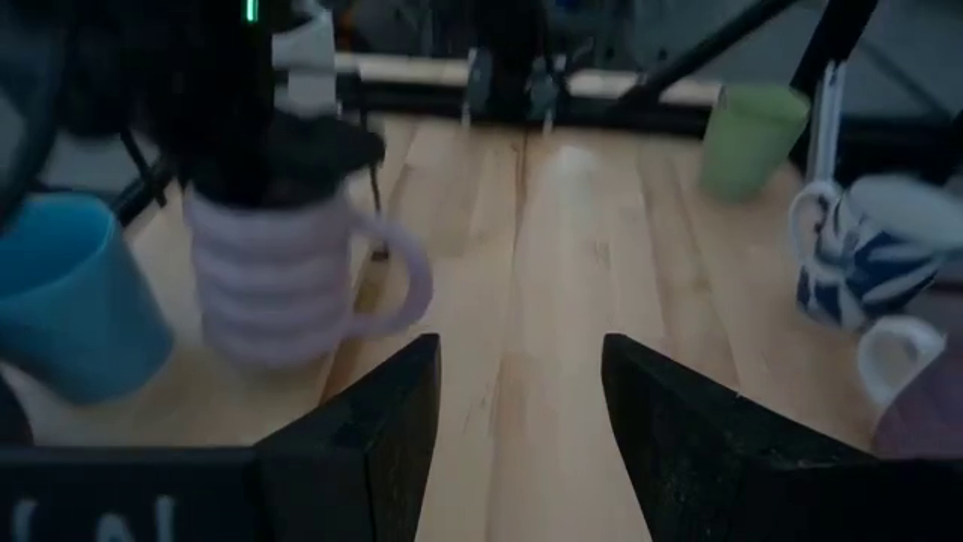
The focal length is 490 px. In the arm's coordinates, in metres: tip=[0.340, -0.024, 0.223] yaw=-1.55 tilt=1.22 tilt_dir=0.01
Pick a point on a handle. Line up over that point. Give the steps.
Handle: at (908, 328)
Where the gripper would land: below the picture
Error right in the picture ≈ 0.268 m
Error up in the picture ≈ 0.145 m
Picture right, in the arm's axes = (cos(yaw), sin(yaw)) = (cos(-1.55), sin(-1.55)) = (0.021, -1.000)
Picture up, in the arm's axes = (-sin(yaw), cos(yaw)) = (1.000, 0.021)
Move = error right × picture right + error up × picture up = 0.268 × (0.021, -1.000) + 0.145 × (1.000, 0.021) = (0.151, -0.265) m
Goal = tip + move = (0.340, -0.024) + (0.151, -0.265) = (0.491, -0.289) m
Length of the move = √(0.151² + (-0.265)²) = 0.305 m
Lined up already (within 0.02 m)? 0.305 ≥ 0.02, so no
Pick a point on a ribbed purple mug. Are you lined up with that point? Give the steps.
Ribbed purple mug: at (268, 253)
Where the gripper would land: below the picture
Error right in the picture ≈ -0.114 m
Error up in the picture ≈ 0.117 m
Picture right, in the arm's axes = (cos(yaw), sin(yaw)) = (cos(-1.55), sin(-1.55)) = (0.021, -1.000)
Picture up, in the arm's axes = (-sin(yaw), cos(yaw)) = (1.000, 0.021)
Move = error right × picture right + error up × picture up = -0.114 × (0.021, -1.000) + 0.117 × (1.000, 0.021) = (0.115, 0.116) m
Goal = tip + move = (0.340, -0.024) + (0.115, 0.116) = (0.455, 0.092) m
Length of the move = √(0.115² + 0.116²) = 0.163 m
Lined up (within 0.02 m)? 0.163 ≥ 0.02, so no
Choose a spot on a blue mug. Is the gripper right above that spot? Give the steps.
Blue mug: at (85, 331)
Where the gripper would land: below the picture
Error right in the picture ≈ -0.222 m
Error up in the picture ≈ 0.108 m
Picture right, in the arm's axes = (cos(yaw), sin(yaw)) = (cos(-1.55), sin(-1.55)) = (0.021, -1.000)
Picture up, in the arm's axes = (-sin(yaw), cos(yaw)) = (1.000, 0.021)
Move = error right × picture right + error up × picture up = -0.222 × (0.021, -1.000) + 0.108 × (1.000, 0.021) = (0.103, 0.224) m
Goal = tip + move = (0.340, -0.024) + (0.103, 0.224) = (0.443, 0.200) m
Length of the move = √(0.103² + 0.224²) = 0.247 m
Lined up (within 0.02 m)? 0.247 ≥ 0.02, so no
